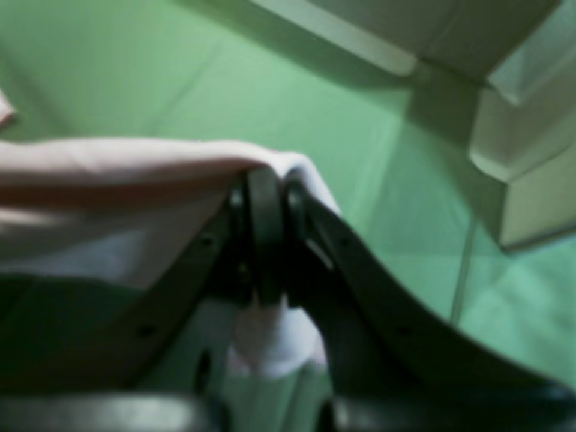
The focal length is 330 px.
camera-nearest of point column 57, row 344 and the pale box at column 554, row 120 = point column 57, row 344
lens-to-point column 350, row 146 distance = 41.6 centimeters
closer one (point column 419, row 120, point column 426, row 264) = point column 426, row 264
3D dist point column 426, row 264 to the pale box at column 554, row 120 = 25.9 centimeters
